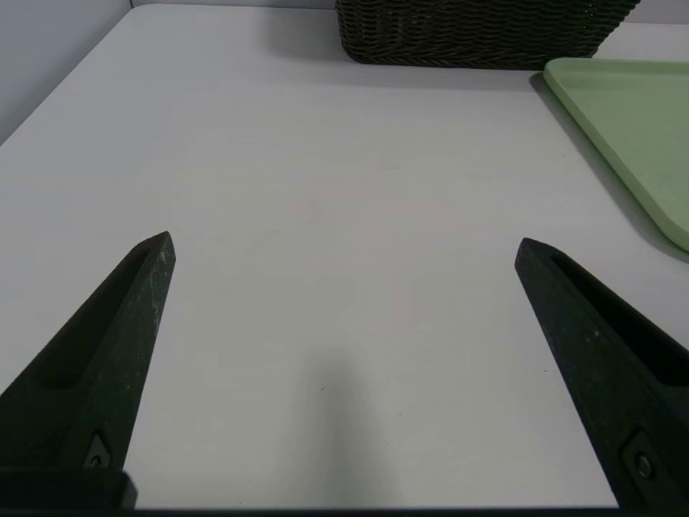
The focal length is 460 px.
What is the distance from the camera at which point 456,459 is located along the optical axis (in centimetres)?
17.7

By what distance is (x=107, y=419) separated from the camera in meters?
0.07

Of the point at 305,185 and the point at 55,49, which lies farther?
the point at 55,49

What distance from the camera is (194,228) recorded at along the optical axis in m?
0.26

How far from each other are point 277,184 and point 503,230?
0.458 ft

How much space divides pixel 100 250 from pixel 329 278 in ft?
0.41

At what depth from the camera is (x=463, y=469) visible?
0.17 meters

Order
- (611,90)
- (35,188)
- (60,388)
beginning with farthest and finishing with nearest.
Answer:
(611,90) → (35,188) → (60,388)

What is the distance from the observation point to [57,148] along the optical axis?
0.31 metres

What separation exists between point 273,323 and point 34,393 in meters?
0.15

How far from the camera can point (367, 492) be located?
0.541ft

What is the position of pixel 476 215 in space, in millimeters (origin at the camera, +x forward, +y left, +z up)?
(285, -78, 26)

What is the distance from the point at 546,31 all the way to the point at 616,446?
1.400 ft

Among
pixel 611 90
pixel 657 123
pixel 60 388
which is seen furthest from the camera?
pixel 611 90

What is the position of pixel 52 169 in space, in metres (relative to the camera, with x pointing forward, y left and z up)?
(0.289, 0.193, 0.059)

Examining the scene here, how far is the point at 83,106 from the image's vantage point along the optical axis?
351 mm

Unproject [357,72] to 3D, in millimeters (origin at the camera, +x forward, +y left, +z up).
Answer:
(425, -11, 169)

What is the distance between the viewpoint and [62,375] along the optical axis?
72mm

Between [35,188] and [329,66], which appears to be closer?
[35,188]

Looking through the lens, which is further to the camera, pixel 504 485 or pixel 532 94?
pixel 532 94

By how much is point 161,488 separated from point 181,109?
0.946 ft

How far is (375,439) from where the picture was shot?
179 mm

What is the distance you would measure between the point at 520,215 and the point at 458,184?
0.04 m
